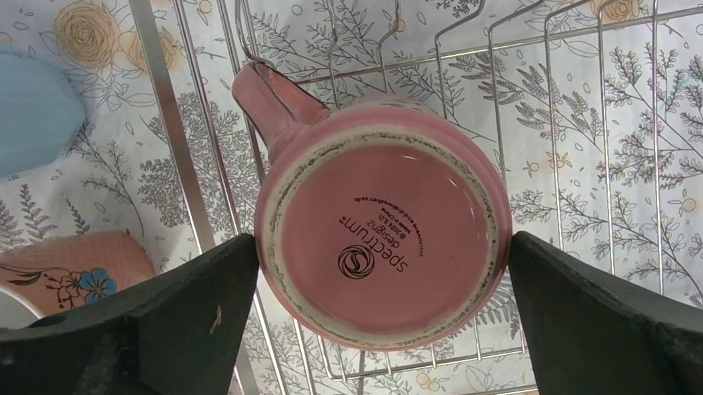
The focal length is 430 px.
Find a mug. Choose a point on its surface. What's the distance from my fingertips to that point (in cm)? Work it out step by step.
Where the fingertips would meet: pixel (382, 242), depth ≈ 14.9 cm
Mug: pixel (382, 211), depth ≈ 13.4 cm
Forward = object depth - fingertip depth = 13.4 - 14.9 = -1.5 cm
Right of the fingertips ≈ 0.0 cm
Down from the fingertips ≈ -1.1 cm
Total distance = sqrt(forward^2 + right^2 + down^2) = sqrt((-1.5)^2 + 0.0^2 + (-1.1)^2) = 1.9 cm
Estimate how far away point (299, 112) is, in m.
0.158
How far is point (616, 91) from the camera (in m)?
0.269
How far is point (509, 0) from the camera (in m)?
0.258
